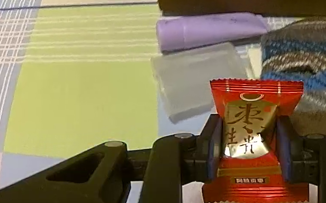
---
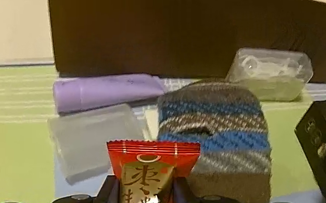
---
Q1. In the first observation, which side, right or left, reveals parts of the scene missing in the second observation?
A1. Left

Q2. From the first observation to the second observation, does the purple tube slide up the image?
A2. No

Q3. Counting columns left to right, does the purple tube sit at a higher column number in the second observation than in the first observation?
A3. No

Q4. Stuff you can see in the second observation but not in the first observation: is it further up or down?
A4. Up

